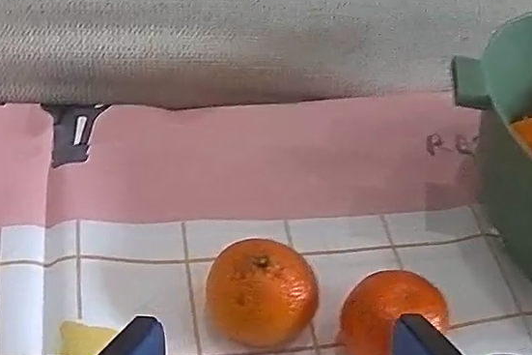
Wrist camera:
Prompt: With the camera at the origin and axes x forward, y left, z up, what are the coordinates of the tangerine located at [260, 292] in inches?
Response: 10.9, 0.3, -2.1

